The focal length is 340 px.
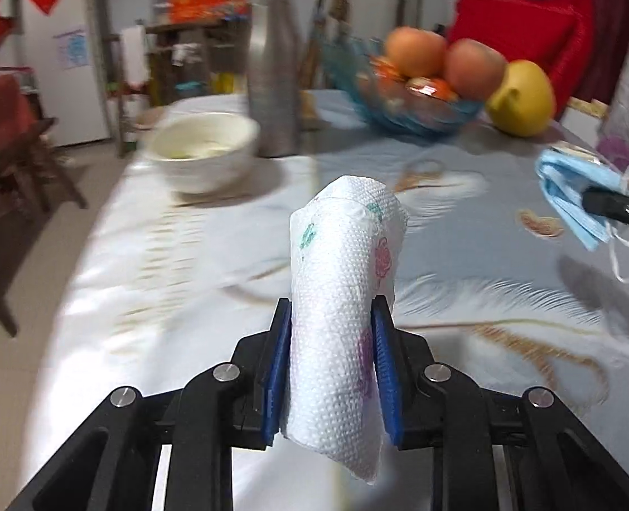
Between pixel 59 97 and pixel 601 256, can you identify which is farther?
pixel 59 97

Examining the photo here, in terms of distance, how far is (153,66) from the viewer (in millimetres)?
1570

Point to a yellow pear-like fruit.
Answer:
(522, 99)

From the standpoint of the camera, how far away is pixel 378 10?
5.609 feet

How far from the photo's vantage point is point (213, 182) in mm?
316

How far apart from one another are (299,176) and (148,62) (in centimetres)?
175.1

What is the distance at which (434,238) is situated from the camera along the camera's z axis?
29.9cm

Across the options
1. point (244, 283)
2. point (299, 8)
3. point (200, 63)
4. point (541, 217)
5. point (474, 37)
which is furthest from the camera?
point (299, 8)

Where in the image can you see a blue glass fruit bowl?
(410, 110)

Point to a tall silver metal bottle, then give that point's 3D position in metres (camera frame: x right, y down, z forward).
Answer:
(273, 70), at (-0.047, -0.201, 0.336)

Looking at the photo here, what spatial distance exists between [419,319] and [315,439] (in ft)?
0.57

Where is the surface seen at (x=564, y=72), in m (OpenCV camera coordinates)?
(0.648, -0.461, 0.622)

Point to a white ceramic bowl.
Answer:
(203, 149)

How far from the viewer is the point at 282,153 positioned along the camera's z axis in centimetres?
40.4

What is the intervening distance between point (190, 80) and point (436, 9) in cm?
168.1

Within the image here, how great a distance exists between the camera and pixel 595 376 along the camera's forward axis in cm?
18.7

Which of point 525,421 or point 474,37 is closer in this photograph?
point 525,421

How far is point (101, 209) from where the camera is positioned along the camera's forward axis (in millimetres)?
1467

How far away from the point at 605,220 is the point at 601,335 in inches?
4.46

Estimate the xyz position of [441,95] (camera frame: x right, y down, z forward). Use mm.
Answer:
(163, -203, 384)

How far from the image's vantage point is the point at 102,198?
60.22 inches
